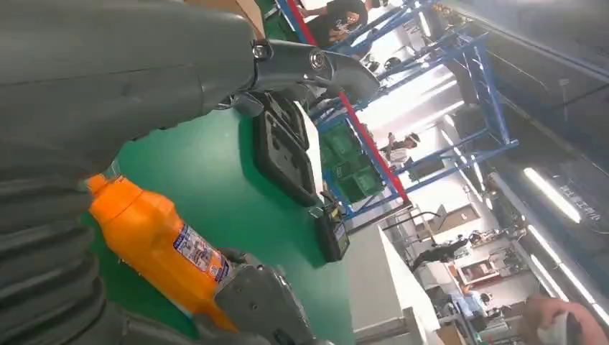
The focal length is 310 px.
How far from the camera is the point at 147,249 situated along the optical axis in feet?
0.995

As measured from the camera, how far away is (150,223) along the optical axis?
1.000 ft

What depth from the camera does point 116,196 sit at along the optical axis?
0.963 feet

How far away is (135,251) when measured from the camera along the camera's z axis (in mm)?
299

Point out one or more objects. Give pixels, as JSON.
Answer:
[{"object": "bottle", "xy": [158, 241]}]
